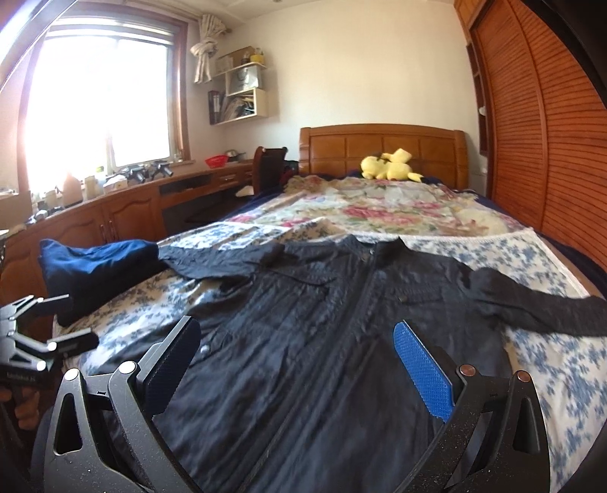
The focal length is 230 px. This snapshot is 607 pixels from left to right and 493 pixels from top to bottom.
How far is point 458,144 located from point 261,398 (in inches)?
82.62

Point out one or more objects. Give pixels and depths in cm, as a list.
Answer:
- jacket [323, 341]: 30.7 cm

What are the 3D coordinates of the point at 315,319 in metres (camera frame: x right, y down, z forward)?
(0.030, 0.110, 0.367)

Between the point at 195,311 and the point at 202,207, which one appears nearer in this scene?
the point at 195,311

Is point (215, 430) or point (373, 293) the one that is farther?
point (373, 293)

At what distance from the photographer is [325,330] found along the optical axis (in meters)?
0.334

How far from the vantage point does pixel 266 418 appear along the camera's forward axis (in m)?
0.191

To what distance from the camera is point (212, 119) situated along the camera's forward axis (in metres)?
1.944

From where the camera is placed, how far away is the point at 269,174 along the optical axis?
153.0cm

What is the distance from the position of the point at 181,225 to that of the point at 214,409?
1.536 metres

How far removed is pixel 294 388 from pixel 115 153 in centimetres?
188.7

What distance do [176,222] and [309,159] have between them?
1.215 m

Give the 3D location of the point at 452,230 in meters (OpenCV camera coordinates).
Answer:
(0.568, -0.078, 0.718)

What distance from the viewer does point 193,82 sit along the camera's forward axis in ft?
5.312

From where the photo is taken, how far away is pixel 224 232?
866 mm

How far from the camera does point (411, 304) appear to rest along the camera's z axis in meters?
0.375

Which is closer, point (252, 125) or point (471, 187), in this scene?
point (471, 187)

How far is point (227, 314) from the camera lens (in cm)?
38.6
